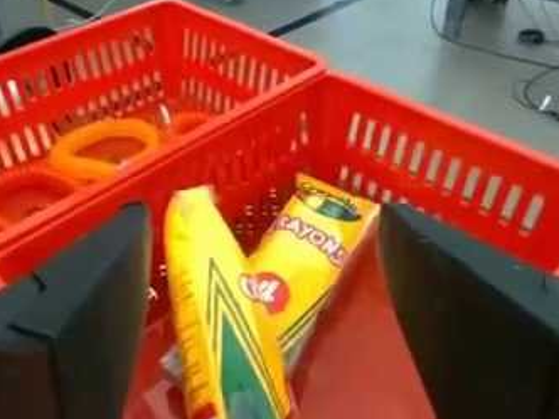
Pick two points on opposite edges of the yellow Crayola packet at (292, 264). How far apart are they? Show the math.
True span ≈ 2.7 cm
Edge pixels: (259, 245), (331, 286)
Apparent span = √((331 - 259)² + (286 - 245)²) = 83 px
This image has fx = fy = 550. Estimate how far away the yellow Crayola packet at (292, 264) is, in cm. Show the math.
Distance = focal length · true span / apparent span = 550 · 2.7 / 83 = 17.9 cm
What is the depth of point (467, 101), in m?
2.126
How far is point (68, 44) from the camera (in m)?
0.263
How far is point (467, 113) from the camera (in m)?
2.061
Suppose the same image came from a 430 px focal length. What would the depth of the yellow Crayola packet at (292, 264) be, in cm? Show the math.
Distance = focal length · true span / apparent span = 430 · 2.7 / 83 = 14.0 cm
